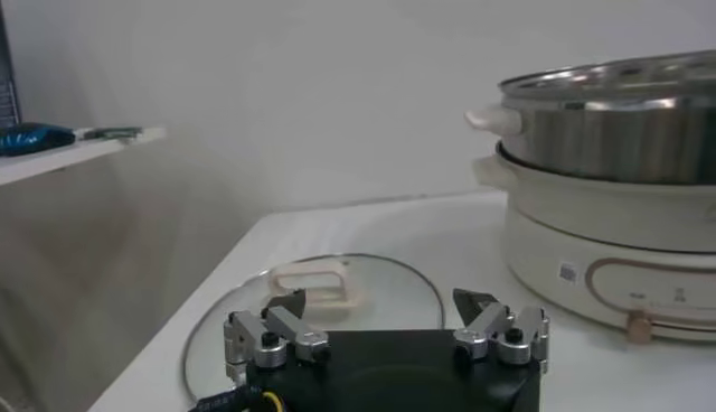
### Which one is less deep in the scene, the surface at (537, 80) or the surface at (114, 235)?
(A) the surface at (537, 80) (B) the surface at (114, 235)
A

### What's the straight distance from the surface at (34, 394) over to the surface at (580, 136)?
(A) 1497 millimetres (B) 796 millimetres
A

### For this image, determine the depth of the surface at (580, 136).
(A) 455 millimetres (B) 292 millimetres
B

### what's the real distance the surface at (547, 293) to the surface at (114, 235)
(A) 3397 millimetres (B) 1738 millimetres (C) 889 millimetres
C

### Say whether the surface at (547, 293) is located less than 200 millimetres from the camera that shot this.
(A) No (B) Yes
A

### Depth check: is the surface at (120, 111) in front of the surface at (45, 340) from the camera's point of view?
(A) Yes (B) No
A

